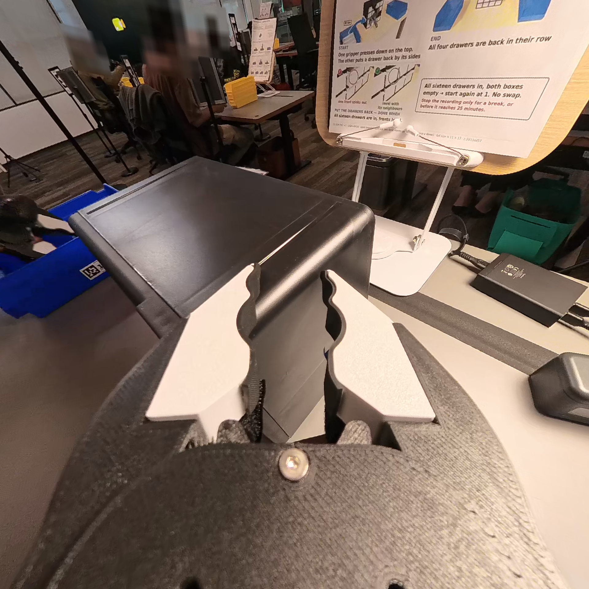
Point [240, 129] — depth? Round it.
229 centimetres.
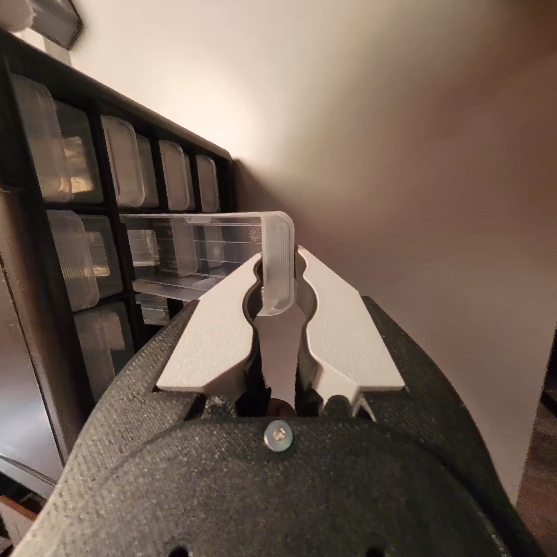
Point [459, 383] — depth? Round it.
26 centimetres.
